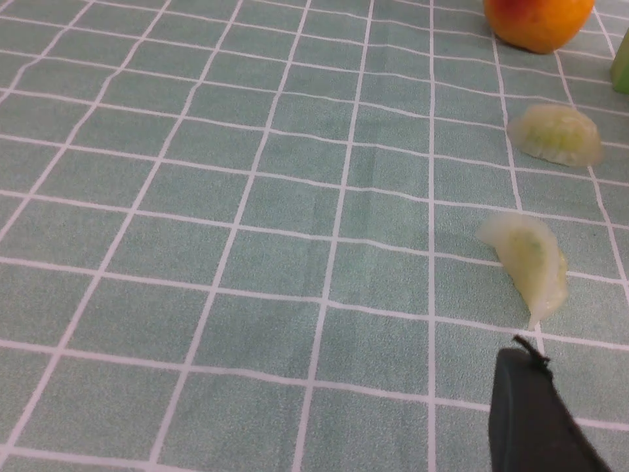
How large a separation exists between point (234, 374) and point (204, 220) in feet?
0.289

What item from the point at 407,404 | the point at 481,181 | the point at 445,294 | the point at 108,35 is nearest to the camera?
the point at 407,404

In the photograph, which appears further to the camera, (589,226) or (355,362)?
(589,226)

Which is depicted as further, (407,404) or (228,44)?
(228,44)

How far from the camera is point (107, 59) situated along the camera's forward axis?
38.3 cm

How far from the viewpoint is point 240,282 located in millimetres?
267

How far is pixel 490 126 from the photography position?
37.5cm

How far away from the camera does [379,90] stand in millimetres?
391

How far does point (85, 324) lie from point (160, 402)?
4.9 cm

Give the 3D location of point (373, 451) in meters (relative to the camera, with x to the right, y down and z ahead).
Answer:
(0.021, 0.079, 0.215)

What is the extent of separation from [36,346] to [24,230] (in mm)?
65

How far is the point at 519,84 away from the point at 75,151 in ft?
0.966

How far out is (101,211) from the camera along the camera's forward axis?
11.42 inches

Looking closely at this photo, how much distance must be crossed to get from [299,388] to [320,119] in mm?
185

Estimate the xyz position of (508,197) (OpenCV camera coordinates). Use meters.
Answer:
(0.109, -0.022, 0.327)

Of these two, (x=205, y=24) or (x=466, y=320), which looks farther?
(x=205, y=24)

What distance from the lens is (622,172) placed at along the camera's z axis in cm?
35.3

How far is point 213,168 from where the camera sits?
0.320m

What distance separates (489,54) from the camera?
443 millimetres

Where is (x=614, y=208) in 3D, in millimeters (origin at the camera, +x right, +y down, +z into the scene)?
(172, -16, 328)

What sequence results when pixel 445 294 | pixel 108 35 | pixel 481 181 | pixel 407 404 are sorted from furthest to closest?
pixel 108 35 > pixel 481 181 > pixel 445 294 > pixel 407 404

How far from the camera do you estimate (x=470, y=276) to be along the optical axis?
28.1 cm

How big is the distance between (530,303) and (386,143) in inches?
5.23
